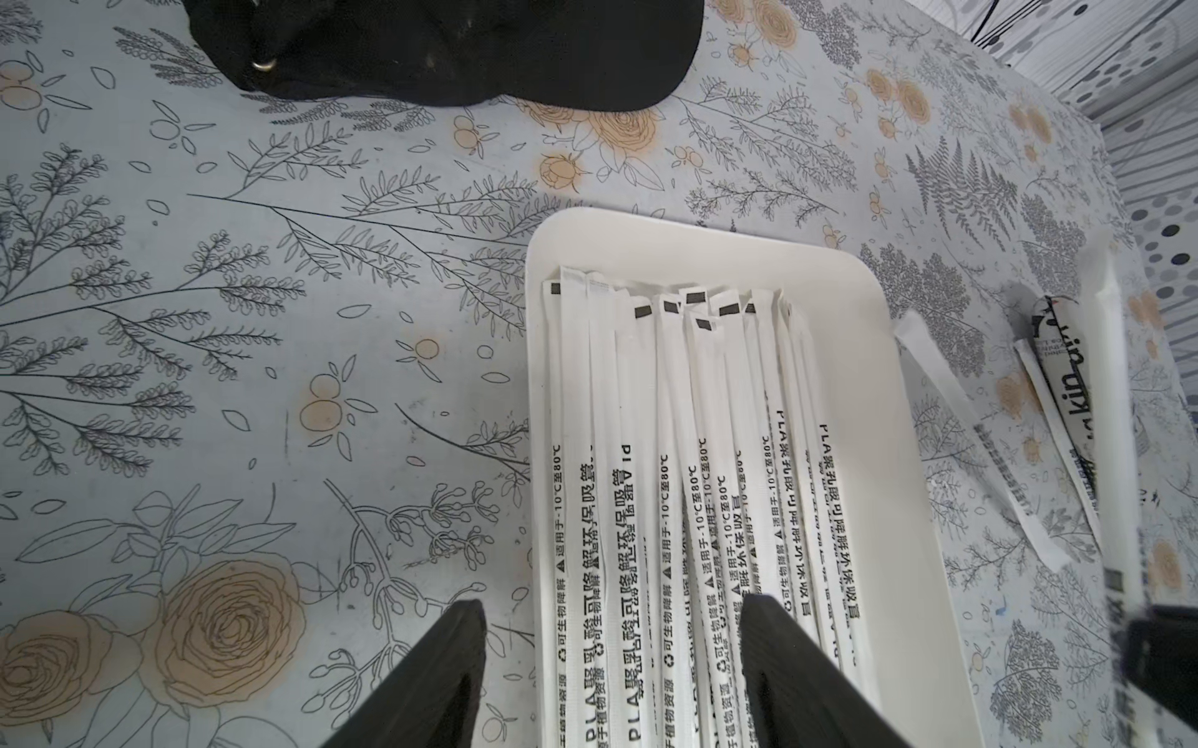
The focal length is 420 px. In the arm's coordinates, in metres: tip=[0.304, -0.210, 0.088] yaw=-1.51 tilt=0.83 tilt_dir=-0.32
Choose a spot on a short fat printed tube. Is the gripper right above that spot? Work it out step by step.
Short fat printed tube: at (1069, 401)
Spot straight below the gripper: (534, 571)
Error right in the image ≈ 0.384 m
Error up in the image ≈ 0.090 m
Image right, in the arm's axes = (cos(yaw), sin(yaw)) = (cos(-1.51), sin(-1.51)) = (0.061, -0.998)
Image up, in the arm's axes = (-sin(yaw), cos(yaw)) = (0.998, 0.061)
Move = error right × image right + error up × image up = 0.384 × (0.061, -0.998) + 0.090 × (0.998, 0.061) = (0.113, -0.378) m
Target = tip + move = (0.304, -0.210) + (0.113, -0.378) = (0.417, -0.588) m
Distance to move = √(0.113² + (-0.378)²) = 0.395 m
Lined up (within 0.02 m)? 0.395 ≥ 0.02, so no
